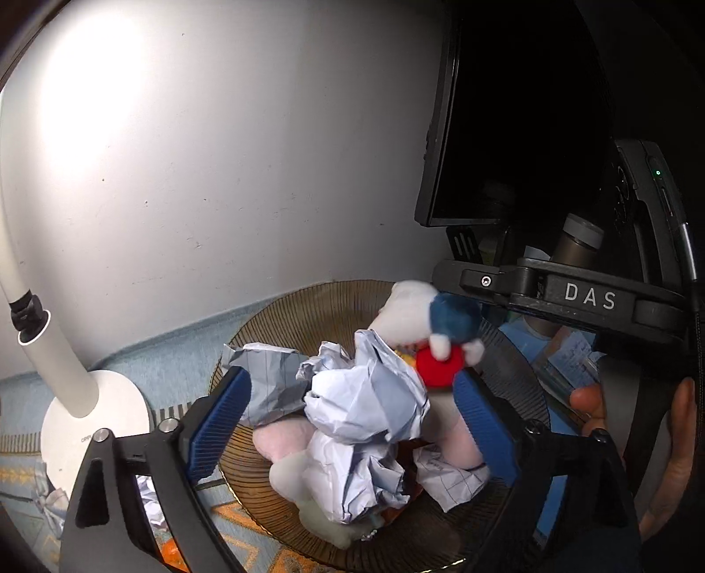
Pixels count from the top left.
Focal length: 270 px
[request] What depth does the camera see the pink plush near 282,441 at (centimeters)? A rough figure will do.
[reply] Approximately 16 centimeters
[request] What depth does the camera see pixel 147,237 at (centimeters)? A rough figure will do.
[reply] Approximately 19 centimeters
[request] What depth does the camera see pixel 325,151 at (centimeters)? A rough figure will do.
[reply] Approximately 25 centimeters
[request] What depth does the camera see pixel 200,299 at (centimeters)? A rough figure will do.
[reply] Approximately 26 centimeters
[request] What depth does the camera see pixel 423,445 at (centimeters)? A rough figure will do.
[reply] Approximately 18 centimeters
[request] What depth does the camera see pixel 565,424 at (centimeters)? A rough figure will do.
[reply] Approximately 23 centimeters
